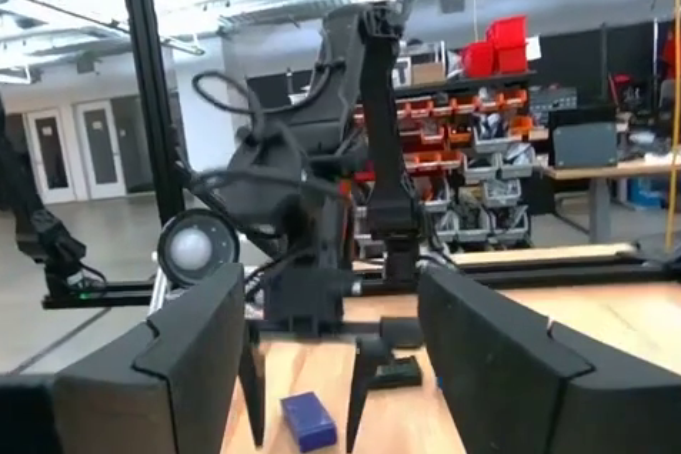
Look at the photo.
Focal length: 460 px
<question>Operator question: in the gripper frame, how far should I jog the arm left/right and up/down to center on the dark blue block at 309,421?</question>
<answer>right by 1.1 centimeters, then down by 27.0 centimeters</answer>
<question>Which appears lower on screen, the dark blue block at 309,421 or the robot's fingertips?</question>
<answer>the dark blue block at 309,421</answer>
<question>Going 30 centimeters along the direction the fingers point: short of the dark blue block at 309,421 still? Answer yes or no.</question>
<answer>no</answer>
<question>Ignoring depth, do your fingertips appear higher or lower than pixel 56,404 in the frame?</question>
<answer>higher</answer>
